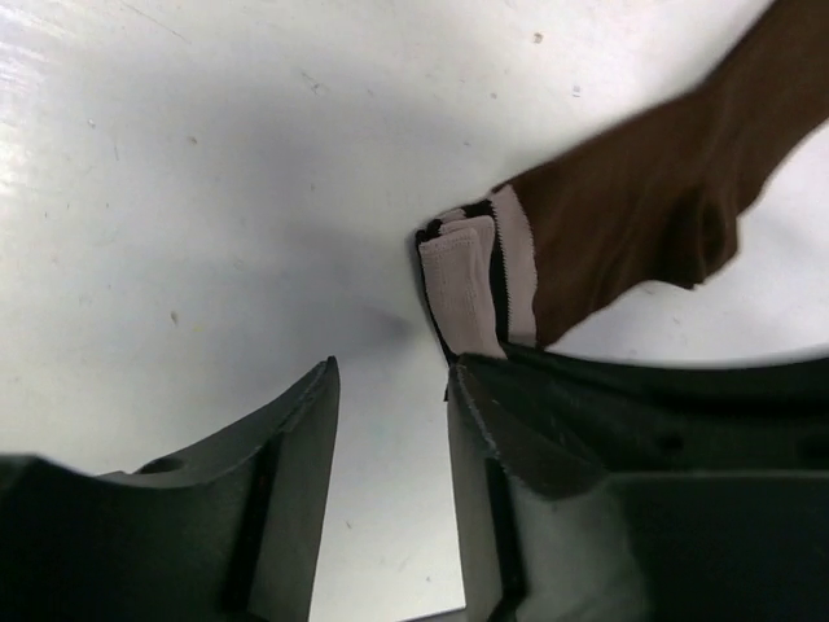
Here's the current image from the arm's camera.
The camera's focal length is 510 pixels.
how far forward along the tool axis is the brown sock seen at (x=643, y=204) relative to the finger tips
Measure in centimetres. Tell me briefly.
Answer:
9.0 centimetres along the approach axis.
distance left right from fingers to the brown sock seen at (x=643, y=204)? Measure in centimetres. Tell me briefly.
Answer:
10.1 centimetres to the right, approximately.
